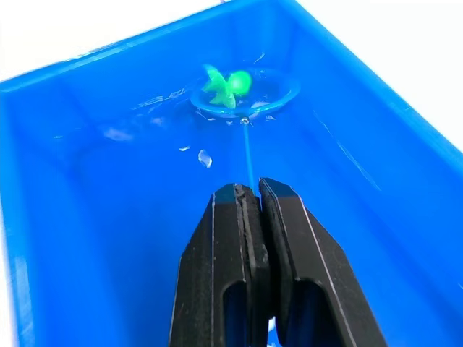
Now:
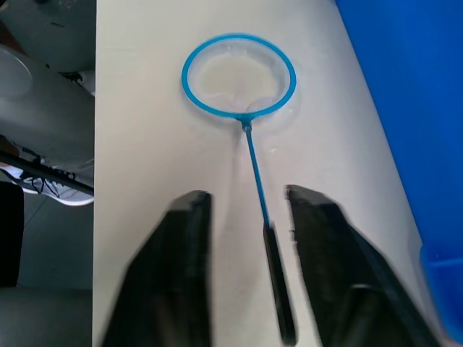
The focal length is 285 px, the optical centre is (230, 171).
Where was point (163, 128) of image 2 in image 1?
out of view
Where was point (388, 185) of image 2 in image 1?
out of view
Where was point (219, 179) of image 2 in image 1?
out of view
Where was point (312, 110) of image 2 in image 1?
out of view
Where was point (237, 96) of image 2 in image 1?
out of view
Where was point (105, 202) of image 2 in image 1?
out of view
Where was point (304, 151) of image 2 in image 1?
out of view
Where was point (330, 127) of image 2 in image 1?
out of view
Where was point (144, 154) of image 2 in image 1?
out of view
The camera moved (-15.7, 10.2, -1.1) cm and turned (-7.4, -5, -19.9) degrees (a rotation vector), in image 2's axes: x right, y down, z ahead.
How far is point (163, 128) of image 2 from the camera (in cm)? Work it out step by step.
Same point in image 1: out of view, so can't triangulate
Depth ≈ 18.6 cm
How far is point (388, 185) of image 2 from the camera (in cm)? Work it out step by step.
Same point in image 1: out of view, so can't triangulate
Depth ≈ 17.6 cm
